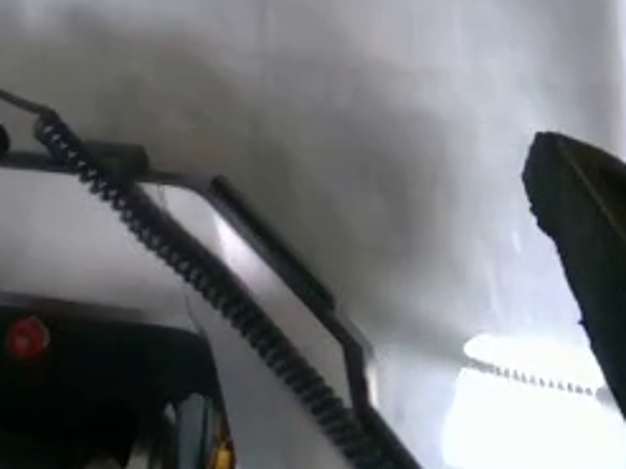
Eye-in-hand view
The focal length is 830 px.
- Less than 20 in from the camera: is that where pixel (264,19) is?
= Nope
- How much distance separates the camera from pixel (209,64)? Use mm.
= 734
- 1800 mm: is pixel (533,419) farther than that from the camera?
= Nope
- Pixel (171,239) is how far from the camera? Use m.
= 0.521
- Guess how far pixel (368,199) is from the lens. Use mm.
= 750
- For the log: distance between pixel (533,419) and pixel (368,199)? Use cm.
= 24.1
